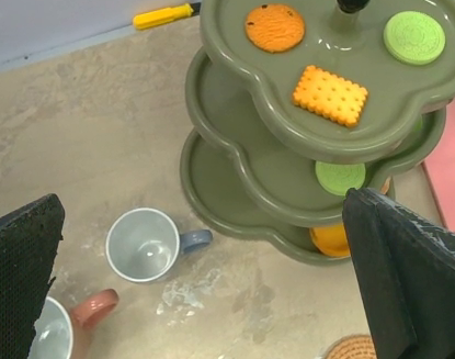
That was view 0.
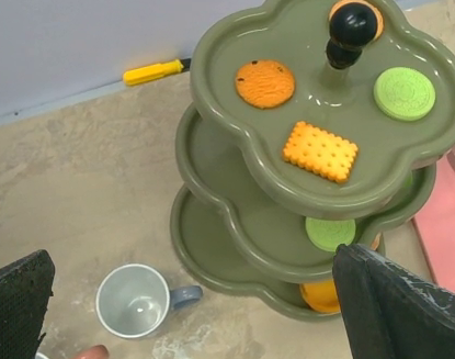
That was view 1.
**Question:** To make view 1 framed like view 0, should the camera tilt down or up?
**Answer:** Down

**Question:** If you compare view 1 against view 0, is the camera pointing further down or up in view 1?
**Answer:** Up

